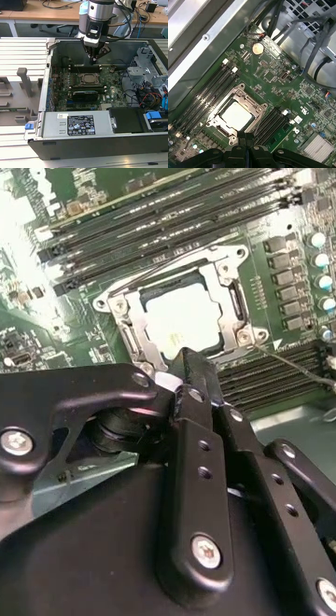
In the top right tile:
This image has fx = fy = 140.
Planning a pinch grasp on the round coin battery at x=257, y=48: how wide is it? (in millimetres) Answer: My estimate is 20mm.
Tell me the distance between the camera and the round coin battery at x=257, y=48. (in millimetres) Answer: 243mm, roughly.
Please report the distance between the lens and the cpu at x=236, y=114. (in millimetres) Answer: The depth is 250mm.
